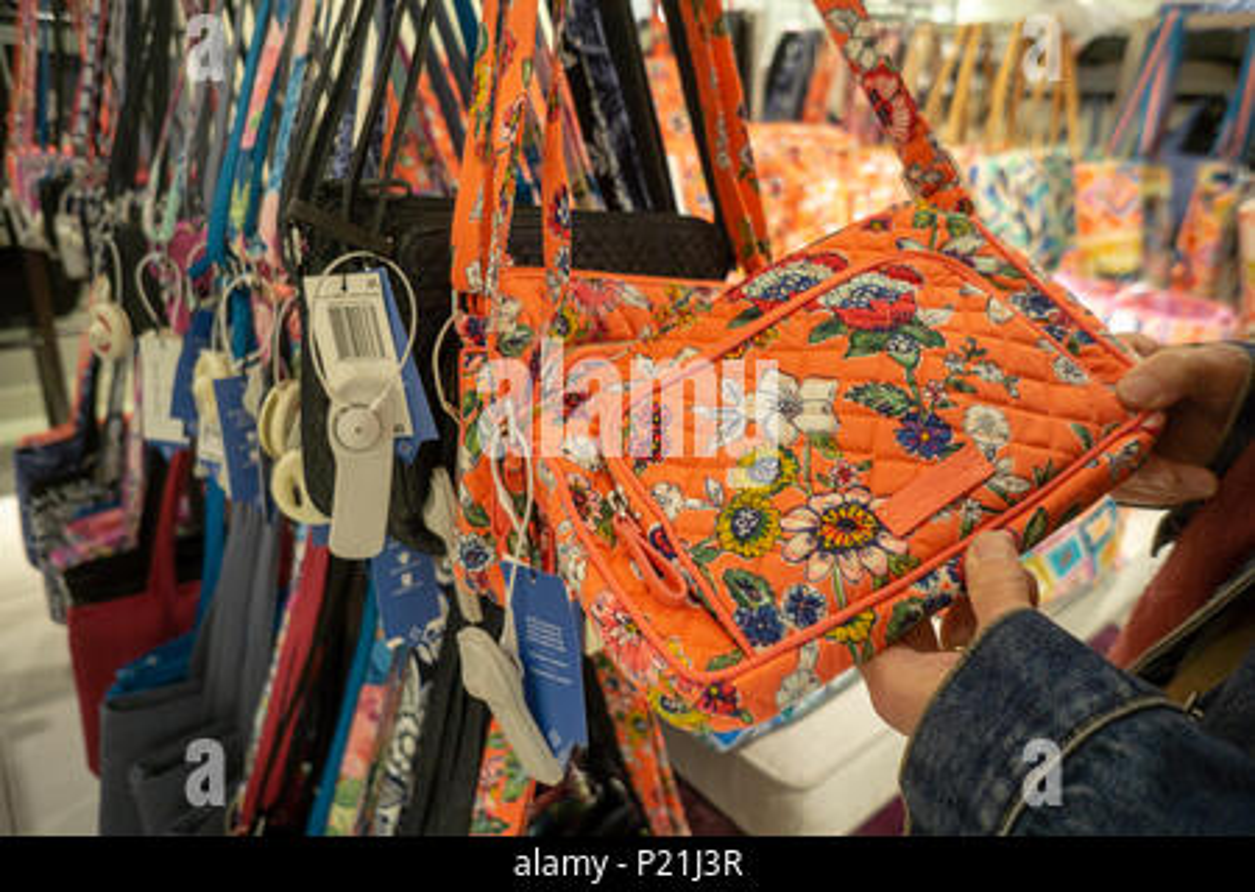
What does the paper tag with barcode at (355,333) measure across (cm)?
3.9cm
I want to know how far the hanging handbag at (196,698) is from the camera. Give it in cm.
81.5cm
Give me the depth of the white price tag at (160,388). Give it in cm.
76.5cm
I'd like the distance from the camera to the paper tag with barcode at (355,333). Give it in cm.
51.0cm
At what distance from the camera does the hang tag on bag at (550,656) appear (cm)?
49.2cm
